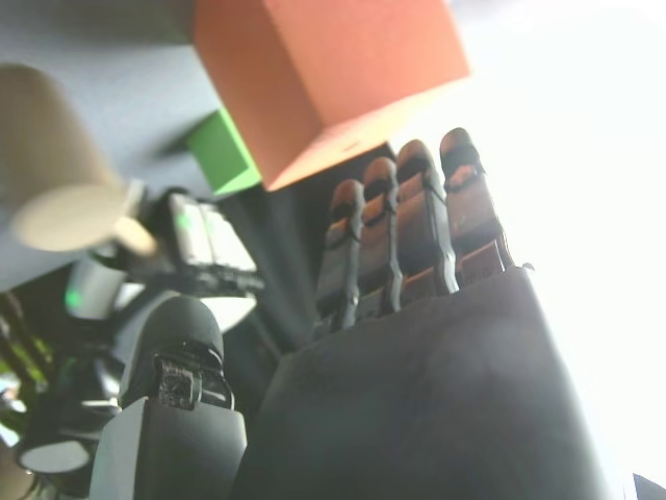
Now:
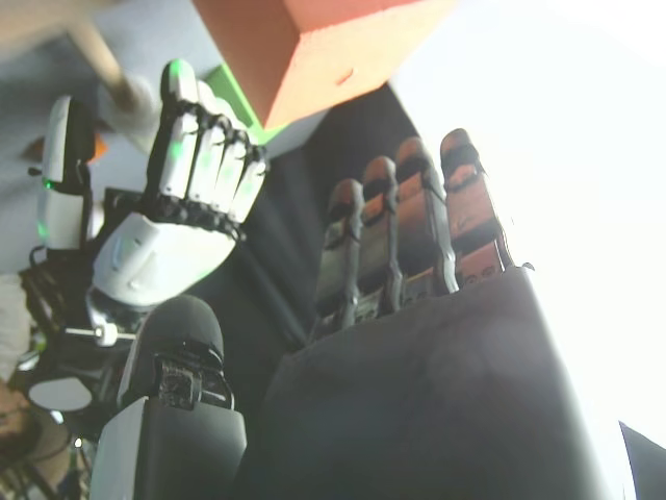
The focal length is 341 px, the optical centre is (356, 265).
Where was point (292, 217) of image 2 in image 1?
[277, 243]
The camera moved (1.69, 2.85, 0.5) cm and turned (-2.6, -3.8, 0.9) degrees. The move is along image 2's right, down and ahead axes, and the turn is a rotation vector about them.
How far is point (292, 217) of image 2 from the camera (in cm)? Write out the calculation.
Same point in image 1: (277, 243)
Lens distortion: small
With the camera's turn undone = (277, 243) rotated by (2.6, 3.8, -0.9) degrees = (300, 229)
Disparity in y = 229 - 217 = 12 px
Pixels from centre = 229 - 265 = -36 px
Depth = (focal length * move down - pixels from centre * move ahead) / disparity = (341 * 2.85 - (-36) * 0.5) / 12 = (971.85 - (-18)) / 12 = 989.85 / 12 = 82.5 cm
